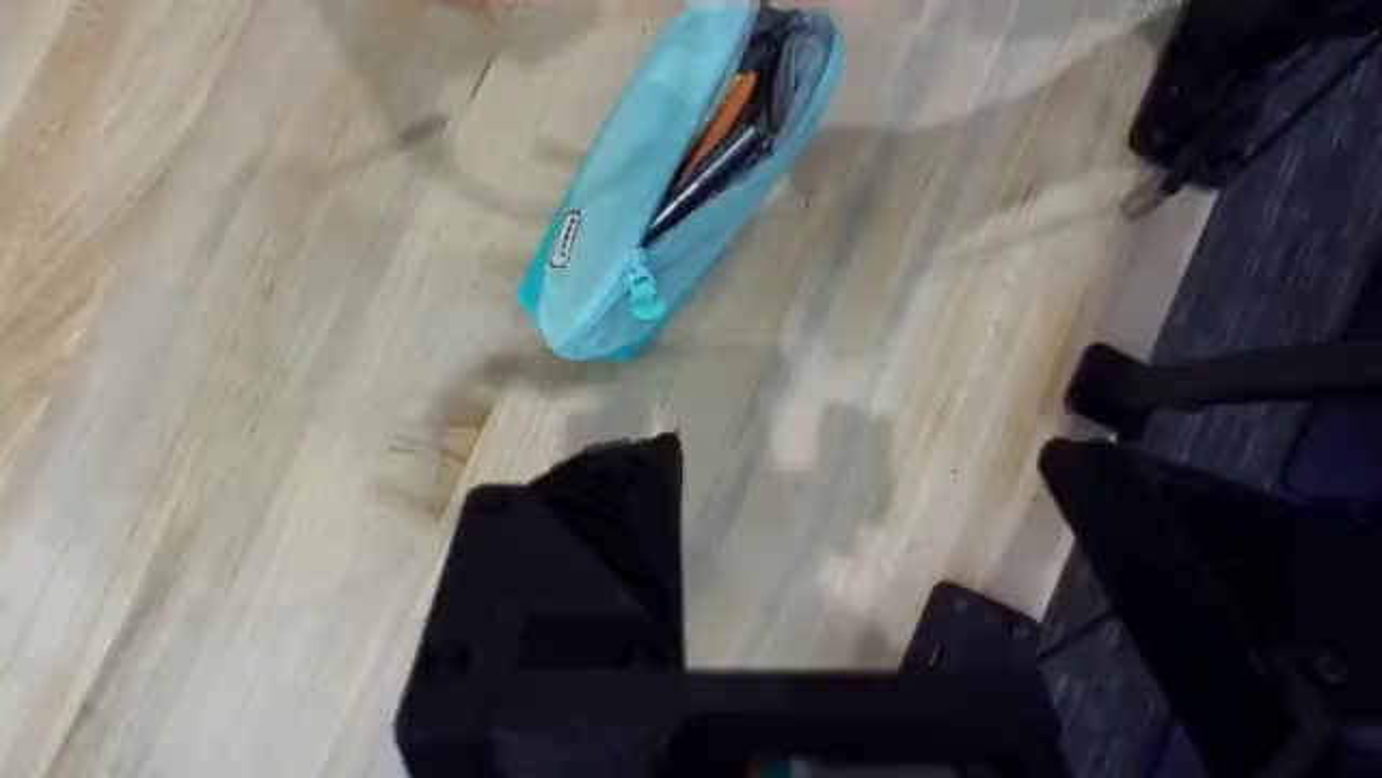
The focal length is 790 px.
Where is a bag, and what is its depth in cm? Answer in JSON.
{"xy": [640, 234], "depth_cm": 39.2}
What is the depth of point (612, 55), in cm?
48.0
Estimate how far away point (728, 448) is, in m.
0.476
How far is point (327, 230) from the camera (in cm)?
46.4
